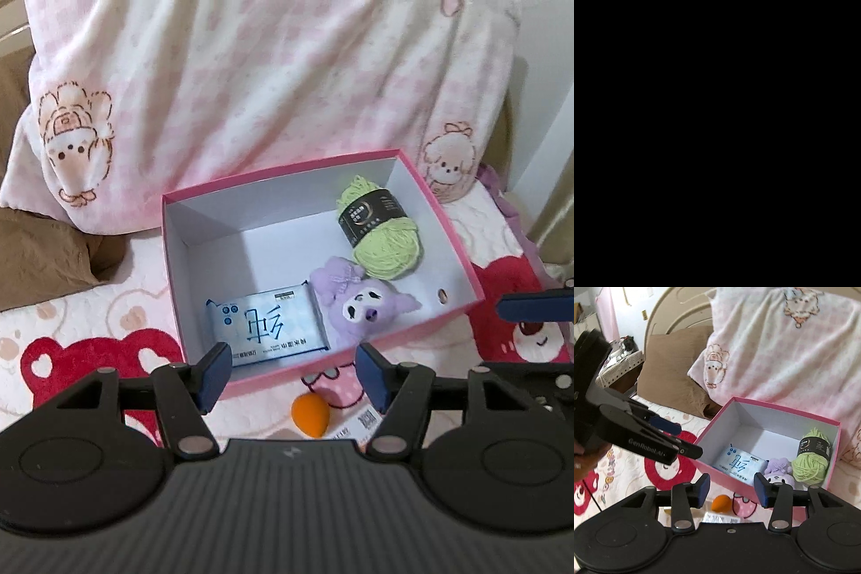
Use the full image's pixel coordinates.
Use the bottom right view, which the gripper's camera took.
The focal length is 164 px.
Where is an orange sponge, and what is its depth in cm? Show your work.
Pixel: (721, 503)
Opposite edges: (711, 503), (732, 504)
Size in the image = √((732 - 711)² + (504 - 503)²) = 21 px
Real size ≈ 4.5 cm
Distance = focal length · real size / size in the image = 164 · 4.5 / 21 = 35.1 cm
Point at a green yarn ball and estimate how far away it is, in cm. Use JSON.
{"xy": [811, 459], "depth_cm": 29.9}
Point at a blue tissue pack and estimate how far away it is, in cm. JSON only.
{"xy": [740, 465], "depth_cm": 39.7}
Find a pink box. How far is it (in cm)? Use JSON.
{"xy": [716, 420], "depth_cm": 39.4}
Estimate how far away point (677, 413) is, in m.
0.609
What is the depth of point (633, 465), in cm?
48.5
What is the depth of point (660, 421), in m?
0.213
